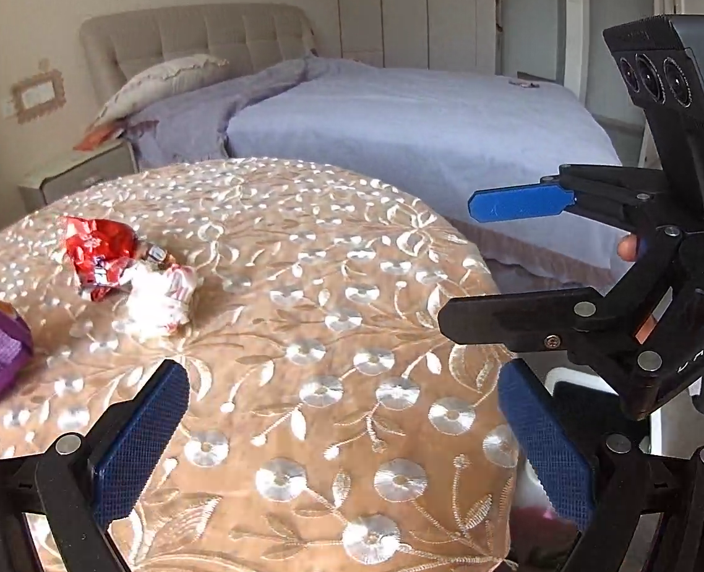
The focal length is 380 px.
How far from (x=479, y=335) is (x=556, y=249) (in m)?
0.834

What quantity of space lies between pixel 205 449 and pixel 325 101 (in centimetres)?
126.3

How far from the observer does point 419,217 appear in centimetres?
37.9

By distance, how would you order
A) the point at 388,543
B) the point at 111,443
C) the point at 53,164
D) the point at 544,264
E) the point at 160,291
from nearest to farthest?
the point at 111,443
the point at 388,543
the point at 160,291
the point at 544,264
the point at 53,164

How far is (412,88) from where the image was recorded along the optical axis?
1.420 meters

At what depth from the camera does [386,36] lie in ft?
9.788

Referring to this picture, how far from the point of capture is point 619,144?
257.4cm

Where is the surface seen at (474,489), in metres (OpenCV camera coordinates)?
(0.058, 0.097, 0.156)

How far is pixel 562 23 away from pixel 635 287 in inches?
178.50

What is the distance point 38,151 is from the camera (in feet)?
3.963

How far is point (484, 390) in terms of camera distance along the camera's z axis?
7.97 inches

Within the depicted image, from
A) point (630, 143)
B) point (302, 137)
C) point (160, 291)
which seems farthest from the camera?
point (630, 143)

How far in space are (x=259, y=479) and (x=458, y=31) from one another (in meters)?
3.552

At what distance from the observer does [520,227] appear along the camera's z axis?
850 mm

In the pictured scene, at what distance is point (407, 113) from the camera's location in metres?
1.008

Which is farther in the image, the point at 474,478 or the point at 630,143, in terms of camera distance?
the point at 630,143

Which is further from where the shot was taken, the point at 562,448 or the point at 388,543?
the point at 388,543

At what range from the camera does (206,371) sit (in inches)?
8.99

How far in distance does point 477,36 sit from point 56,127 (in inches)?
125.08

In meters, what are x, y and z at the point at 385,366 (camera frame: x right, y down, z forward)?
(0.020, 0.049, 0.227)

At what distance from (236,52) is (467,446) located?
2.499m

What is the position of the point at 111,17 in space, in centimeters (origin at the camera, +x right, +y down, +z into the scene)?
(-116.8, -128.3, 122.0)

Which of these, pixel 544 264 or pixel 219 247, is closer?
pixel 219 247
